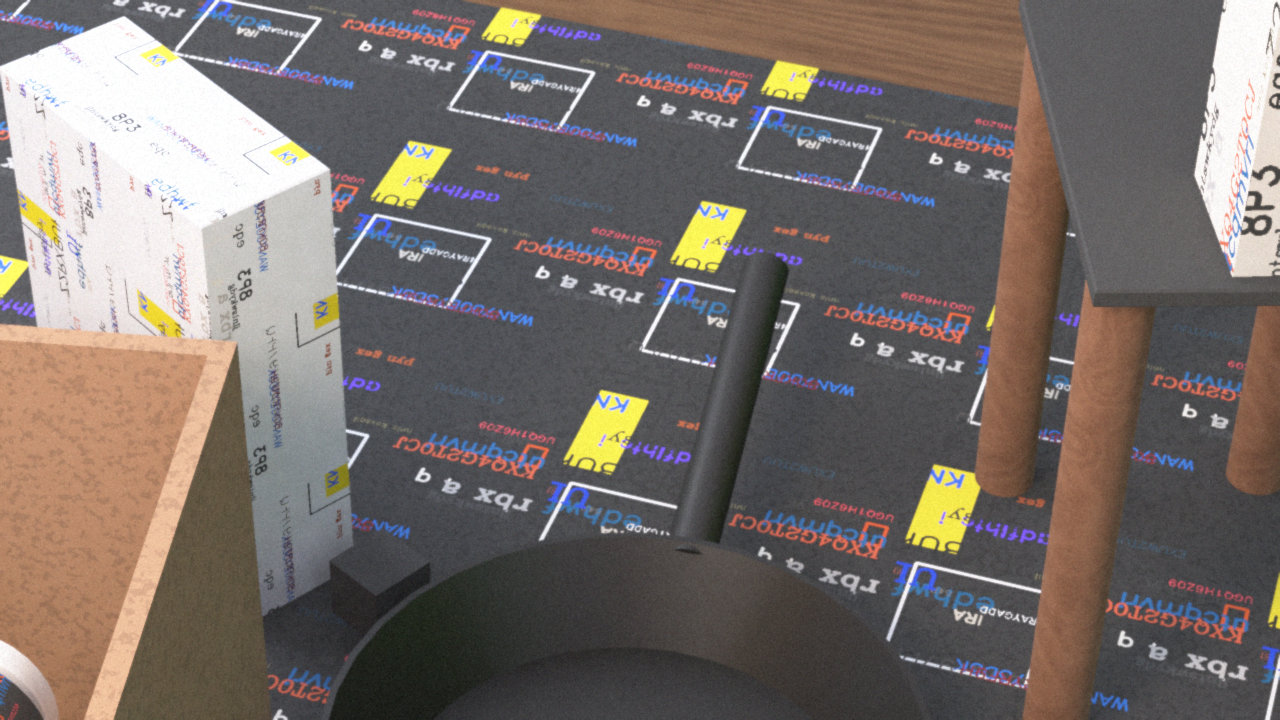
- For this image, determine the depth of the block near (375, 578). In centimetres, please. Round it. Use a full sentence.
- The image puts the block near (375, 578) at a depth of 121 cm.
- i need the depth for the surface at (270, 513)
In centimetres, please. Round it. Use a full sentence.
- The image puts the surface at (270, 513) at a depth of 120 cm.
- Camera-to-surface at (998, 601) range? In centimetres, please. Round it. Use a full sentence.
- The surface at (998, 601) lies at roughly 125 cm from the camera.
